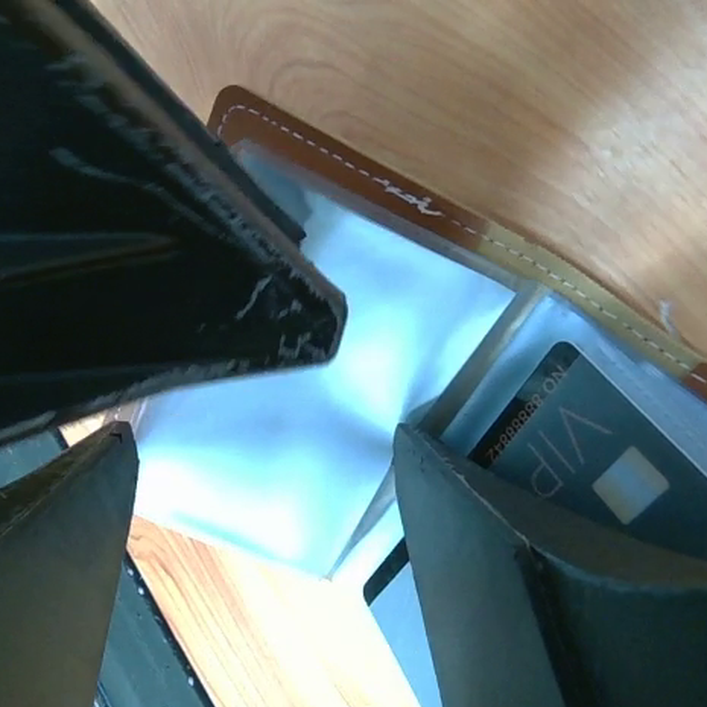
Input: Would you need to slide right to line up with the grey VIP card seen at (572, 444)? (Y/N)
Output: Y
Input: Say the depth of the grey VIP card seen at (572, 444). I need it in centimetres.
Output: 11.9 cm
